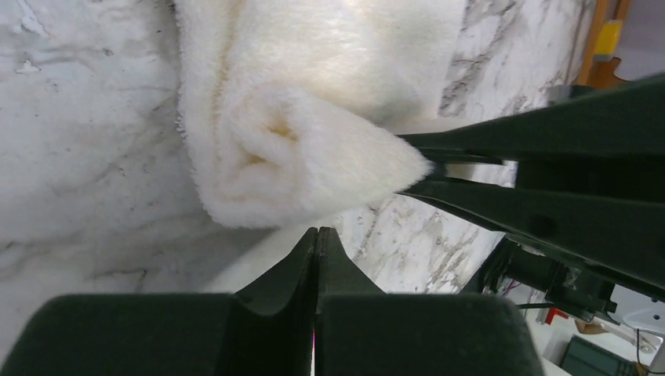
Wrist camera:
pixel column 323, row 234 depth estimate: 5in
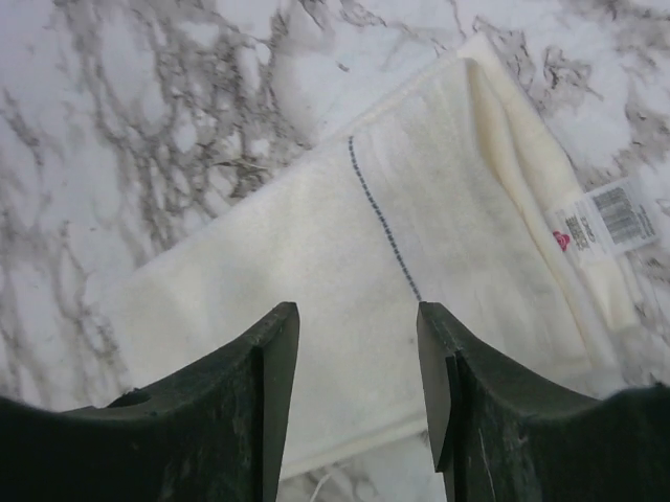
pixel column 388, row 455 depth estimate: 10in
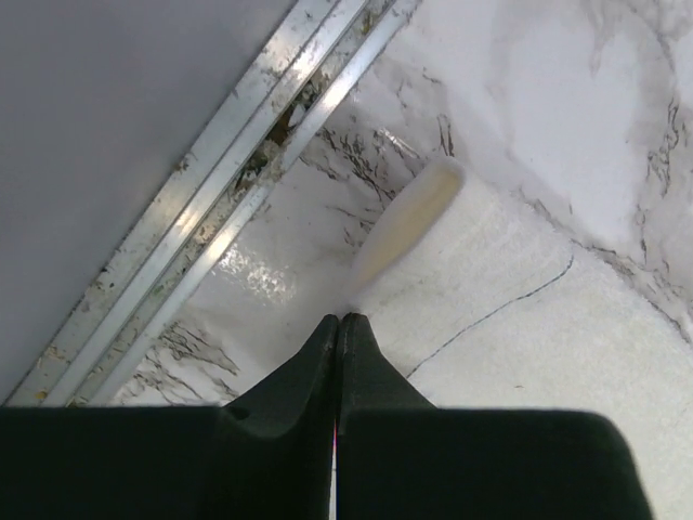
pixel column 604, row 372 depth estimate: 9in
